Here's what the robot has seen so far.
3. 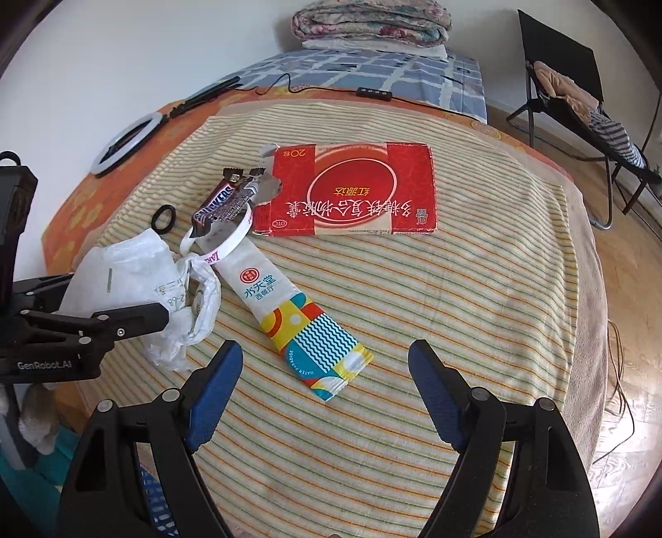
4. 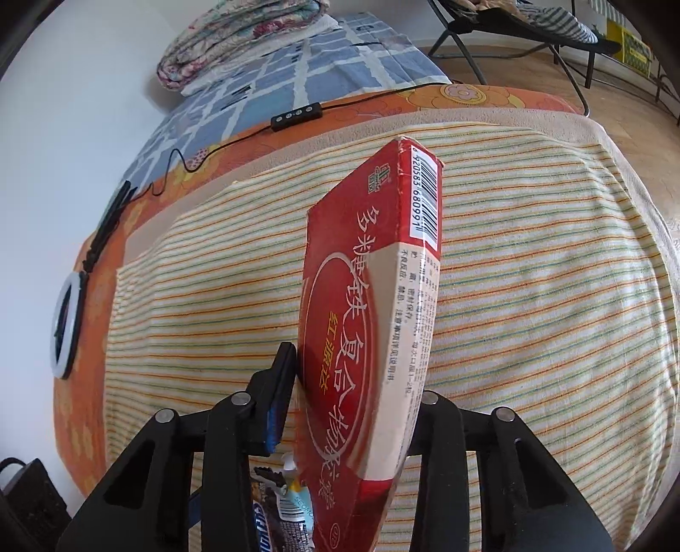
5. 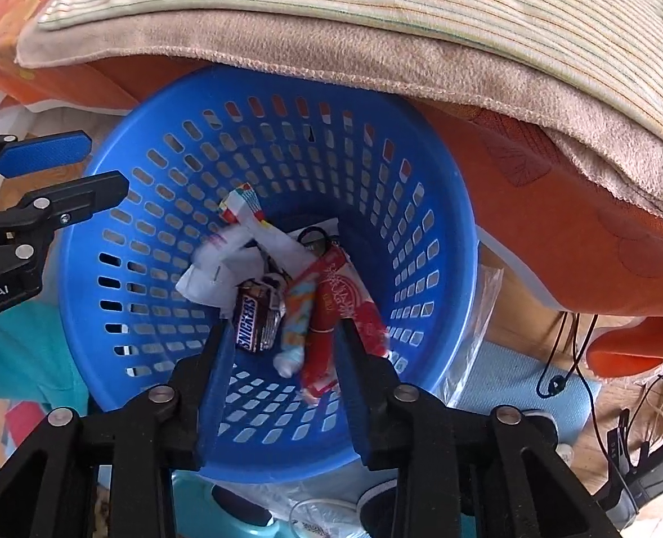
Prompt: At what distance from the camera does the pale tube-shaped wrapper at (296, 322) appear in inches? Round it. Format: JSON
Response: {"value_in": 12}

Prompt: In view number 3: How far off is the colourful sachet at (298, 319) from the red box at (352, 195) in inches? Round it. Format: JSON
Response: {"value_in": 4}

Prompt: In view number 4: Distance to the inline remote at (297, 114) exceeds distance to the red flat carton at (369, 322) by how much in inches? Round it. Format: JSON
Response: {"value_in": 8}

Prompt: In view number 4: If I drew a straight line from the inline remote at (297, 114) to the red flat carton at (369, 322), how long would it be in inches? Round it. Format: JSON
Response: {"value_in": 12}

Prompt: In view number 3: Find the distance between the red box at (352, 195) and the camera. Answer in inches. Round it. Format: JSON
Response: {"value_in": 7}

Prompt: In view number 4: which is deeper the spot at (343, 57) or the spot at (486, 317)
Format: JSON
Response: {"value": "spot at (343, 57)"}

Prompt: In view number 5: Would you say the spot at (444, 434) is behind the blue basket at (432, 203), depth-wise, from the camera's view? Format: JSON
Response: {"value": false}

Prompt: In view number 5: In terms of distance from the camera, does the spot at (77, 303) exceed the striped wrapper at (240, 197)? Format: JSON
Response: {"value": false}

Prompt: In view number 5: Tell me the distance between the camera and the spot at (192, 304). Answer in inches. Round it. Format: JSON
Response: {"value_in": 13}

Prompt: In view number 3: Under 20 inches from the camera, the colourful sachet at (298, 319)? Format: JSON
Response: {"value": true}

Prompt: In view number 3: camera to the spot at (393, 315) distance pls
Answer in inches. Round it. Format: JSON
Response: {"value_in": 7}

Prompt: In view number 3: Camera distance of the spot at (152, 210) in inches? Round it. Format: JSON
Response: {"value_in": 10}

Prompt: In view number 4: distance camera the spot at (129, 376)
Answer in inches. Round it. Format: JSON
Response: {"value_in": 8}

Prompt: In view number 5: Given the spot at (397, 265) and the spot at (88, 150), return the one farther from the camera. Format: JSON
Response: {"value": "spot at (397, 265)"}

